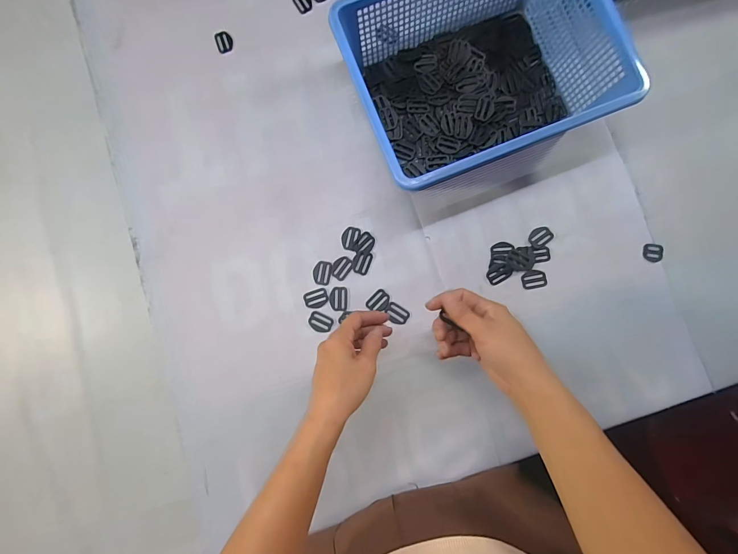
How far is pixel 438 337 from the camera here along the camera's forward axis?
0.34 metres

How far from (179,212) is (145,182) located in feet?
0.20

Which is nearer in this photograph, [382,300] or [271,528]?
[271,528]

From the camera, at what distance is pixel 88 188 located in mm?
474

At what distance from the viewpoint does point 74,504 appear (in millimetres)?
439

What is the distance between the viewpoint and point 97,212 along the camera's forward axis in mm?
476

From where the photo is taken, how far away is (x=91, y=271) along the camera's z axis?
473mm

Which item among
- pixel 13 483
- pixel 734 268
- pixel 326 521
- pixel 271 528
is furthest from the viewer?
pixel 13 483

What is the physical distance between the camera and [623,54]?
380 millimetres

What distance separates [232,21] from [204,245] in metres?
0.33

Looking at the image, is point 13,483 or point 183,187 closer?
point 183,187

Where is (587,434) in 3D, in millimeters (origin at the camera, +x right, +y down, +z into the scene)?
(176, 127, 273)

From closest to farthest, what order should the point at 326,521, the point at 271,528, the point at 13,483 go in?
the point at 271,528
the point at 326,521
the point at 13,483

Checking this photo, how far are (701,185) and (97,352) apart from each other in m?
0.87

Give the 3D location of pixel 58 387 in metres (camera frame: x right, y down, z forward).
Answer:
(-0.415, 0.147, 0.455)

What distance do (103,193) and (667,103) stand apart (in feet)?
2.60

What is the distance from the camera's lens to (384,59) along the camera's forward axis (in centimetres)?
47.1

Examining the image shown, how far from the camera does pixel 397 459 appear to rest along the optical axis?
1.444 feet

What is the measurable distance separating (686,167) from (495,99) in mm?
289

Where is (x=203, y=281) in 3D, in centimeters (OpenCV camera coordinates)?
(-23.1, 0.7, 47.5)

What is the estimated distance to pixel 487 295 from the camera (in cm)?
45.8

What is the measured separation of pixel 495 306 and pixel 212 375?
0.38m

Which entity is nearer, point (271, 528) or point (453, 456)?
point (271, 528)
